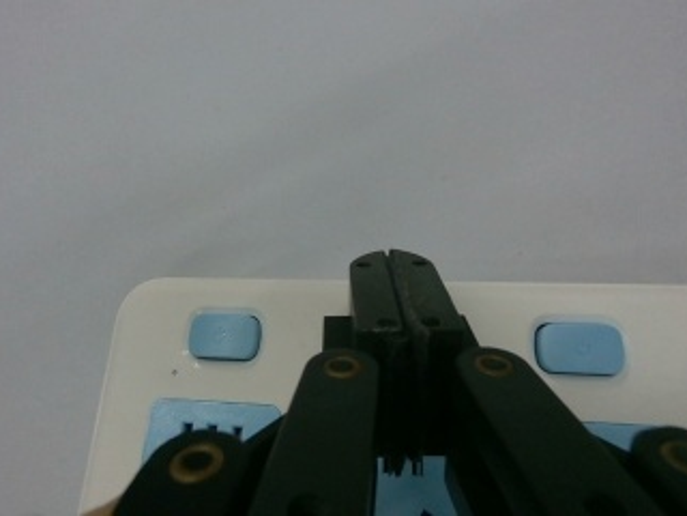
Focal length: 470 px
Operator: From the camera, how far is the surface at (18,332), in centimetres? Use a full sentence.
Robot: The distance from the camera to the surface at (18,332) is 16.3 cm.
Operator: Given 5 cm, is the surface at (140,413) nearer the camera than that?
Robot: No
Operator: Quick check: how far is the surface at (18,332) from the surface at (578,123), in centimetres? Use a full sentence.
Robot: The surface at (18,332) and the surface at (578,123) are 20.6 cm apart.
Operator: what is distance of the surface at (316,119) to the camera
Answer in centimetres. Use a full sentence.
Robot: The surface at (316,119) is at a depth of 17.3 cm.
